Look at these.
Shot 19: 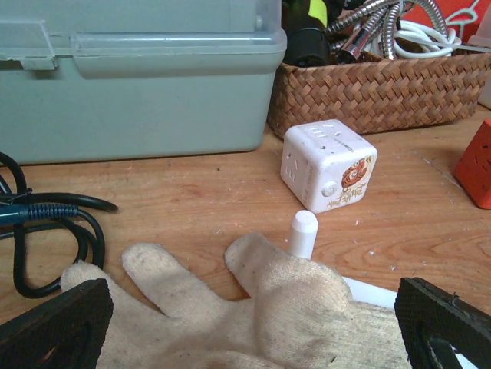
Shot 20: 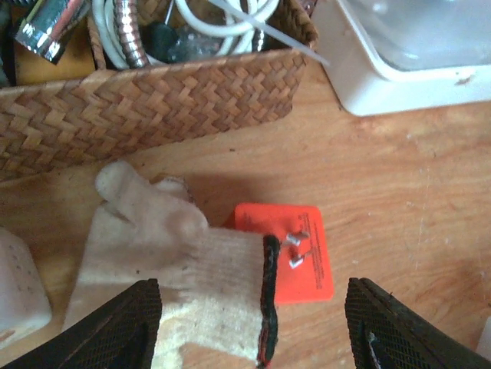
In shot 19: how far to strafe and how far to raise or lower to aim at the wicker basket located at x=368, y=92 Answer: 122 millimetres to the right; 26 millimetres up
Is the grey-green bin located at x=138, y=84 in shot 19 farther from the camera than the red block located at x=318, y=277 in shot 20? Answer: yep
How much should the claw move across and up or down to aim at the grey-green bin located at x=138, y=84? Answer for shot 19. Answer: 95 millimetres to the left; 42 millimetres up
